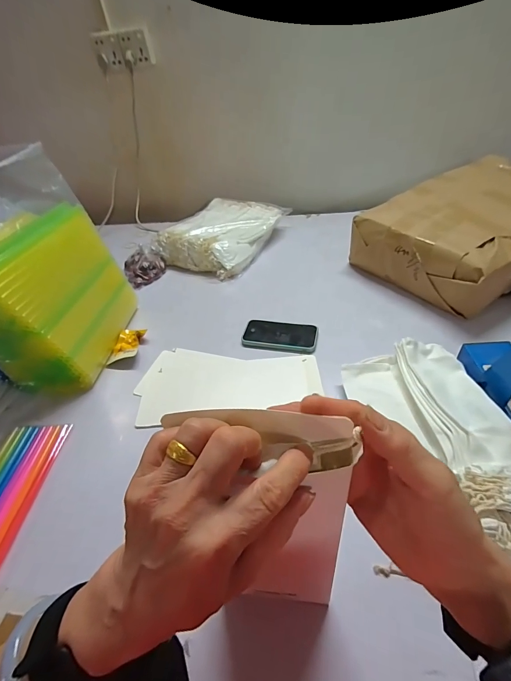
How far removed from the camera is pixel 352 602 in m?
0.361

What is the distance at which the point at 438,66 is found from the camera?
1.205 metres

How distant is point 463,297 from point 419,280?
9.8 centimetres

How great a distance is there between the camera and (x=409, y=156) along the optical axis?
1.434 m

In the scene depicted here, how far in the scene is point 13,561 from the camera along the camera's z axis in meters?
0.430

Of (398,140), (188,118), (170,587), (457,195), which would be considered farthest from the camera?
(398,140)

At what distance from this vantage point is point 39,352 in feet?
1.895

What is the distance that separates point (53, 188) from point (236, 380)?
1.690 ft

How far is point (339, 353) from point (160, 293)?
1.617ft

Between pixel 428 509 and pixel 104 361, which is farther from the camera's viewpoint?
pixel 104 361

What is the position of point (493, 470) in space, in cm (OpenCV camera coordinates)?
(28.8, 15.6, 39.0)

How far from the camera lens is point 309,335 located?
0.689 m

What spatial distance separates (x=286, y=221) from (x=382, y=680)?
1.099 meters

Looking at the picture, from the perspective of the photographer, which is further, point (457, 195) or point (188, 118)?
point (188, 118)

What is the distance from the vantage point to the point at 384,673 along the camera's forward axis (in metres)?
0.324

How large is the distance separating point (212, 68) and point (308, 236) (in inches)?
24.63

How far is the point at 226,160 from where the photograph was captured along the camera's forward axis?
120.9 cm

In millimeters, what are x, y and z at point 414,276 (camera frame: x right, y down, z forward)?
(354, -142, 718)

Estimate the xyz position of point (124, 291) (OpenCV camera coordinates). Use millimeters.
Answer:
(-303, -112, 746)

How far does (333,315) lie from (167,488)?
0.703 m

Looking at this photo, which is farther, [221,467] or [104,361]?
[104,361]

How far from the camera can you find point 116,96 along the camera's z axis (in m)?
1.057

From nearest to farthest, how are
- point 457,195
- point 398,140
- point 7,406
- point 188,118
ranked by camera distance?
point 7,406, point 457,195, point 188,118, point 398,140
